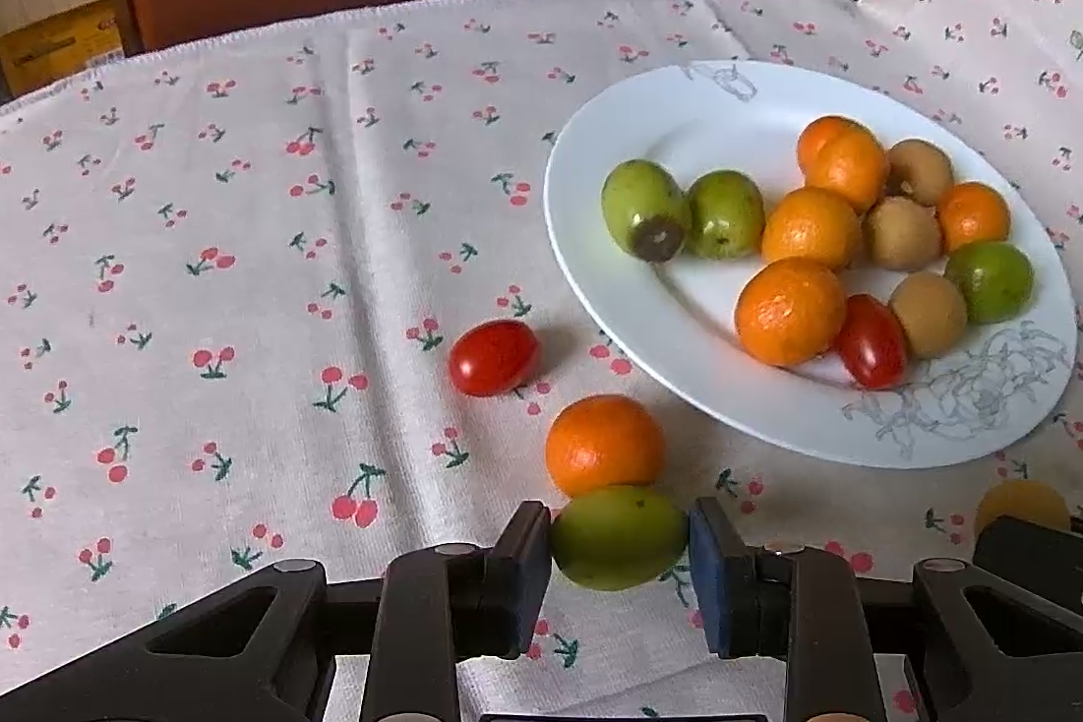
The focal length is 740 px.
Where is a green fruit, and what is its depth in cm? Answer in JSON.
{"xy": [618, 537], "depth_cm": 14.5}
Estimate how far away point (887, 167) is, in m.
0.240
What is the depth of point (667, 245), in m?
0.219
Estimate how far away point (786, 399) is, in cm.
20.4
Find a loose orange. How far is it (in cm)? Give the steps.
Location: (606, 446)
Endpoints: (544, 453), (663, 434)
Apparent size = sqrt((663 - 544)^2 + (453 - 434)^2) = 121 px
Physical size: about 2.9 cm
Depth = focal length * physical size / apparent size = 740 * 2.9 / 121 = 17.7 cm
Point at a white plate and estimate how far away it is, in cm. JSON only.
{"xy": [999, 439], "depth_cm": 20.3}
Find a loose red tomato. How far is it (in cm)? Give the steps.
Location: (495, 357)
Endpoints: (449, 358), (540, 358)
Apparent size = 540 - 449 = 91 px
Physical size: about 2.5 cm
Depth = focal length * physical size / apparent size = 740 * 2.5 / 91 = 20.3 cm
